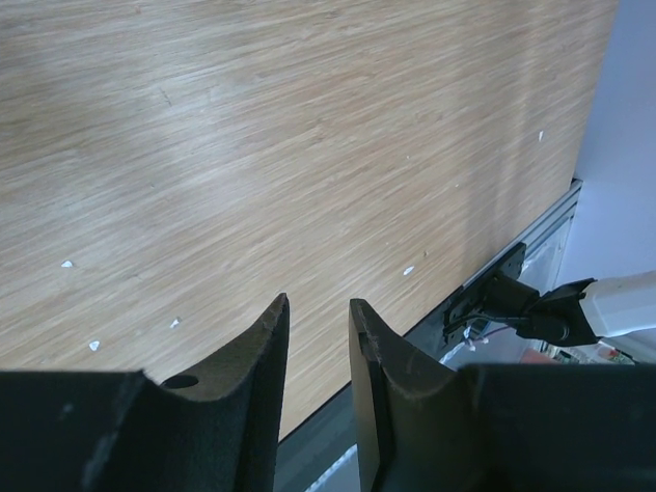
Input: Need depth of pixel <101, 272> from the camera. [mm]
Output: 218
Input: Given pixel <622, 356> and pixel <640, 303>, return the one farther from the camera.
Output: pixel <622, 356>
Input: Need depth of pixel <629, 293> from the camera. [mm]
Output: 437
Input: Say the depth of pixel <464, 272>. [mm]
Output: 533
